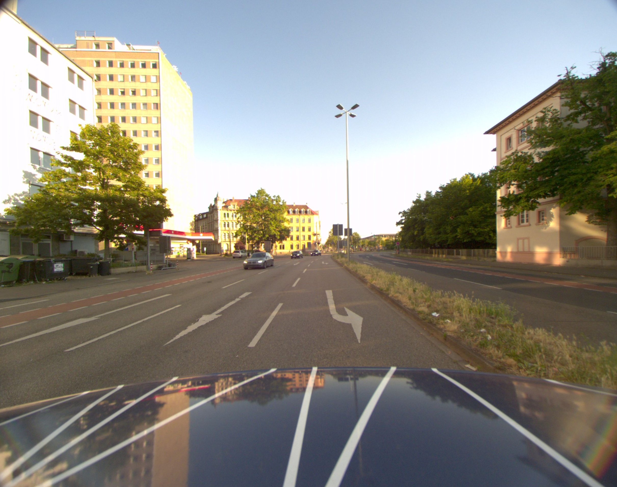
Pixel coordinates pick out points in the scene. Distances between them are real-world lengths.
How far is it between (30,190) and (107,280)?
1038 centimetres

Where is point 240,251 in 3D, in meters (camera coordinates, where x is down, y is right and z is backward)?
(1.46, -12.49, -43.29)

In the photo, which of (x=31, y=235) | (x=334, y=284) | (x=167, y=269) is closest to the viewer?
(x=334, y=284)

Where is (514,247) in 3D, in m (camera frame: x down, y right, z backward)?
(0.38, 18.21, -19.88)

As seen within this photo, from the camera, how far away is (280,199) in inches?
2299

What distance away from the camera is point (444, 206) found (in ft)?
104

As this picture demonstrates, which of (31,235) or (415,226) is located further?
(415,226)

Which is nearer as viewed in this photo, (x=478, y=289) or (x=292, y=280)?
(x=478, y=289)

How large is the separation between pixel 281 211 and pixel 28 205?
1720 inches

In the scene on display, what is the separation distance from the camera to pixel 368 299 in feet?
24.2

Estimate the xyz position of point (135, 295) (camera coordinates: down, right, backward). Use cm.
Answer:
(216, -704, -965)

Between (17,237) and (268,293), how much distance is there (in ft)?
56.7

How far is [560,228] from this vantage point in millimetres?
16079

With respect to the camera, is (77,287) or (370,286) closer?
(370,286)

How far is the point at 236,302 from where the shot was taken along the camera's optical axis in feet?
24.8

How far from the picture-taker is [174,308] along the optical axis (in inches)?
277

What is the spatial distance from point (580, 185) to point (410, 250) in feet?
134

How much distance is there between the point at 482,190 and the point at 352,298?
31.2 m

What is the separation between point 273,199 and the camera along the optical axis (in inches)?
2288

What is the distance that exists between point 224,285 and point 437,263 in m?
21.7

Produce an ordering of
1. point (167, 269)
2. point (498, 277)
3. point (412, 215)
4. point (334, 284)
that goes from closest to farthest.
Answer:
point (334, 284)
point (498, 277)
point (167, 269)
point (412, 215)

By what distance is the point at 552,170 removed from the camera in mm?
15013

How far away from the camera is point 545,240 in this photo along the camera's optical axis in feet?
55.9
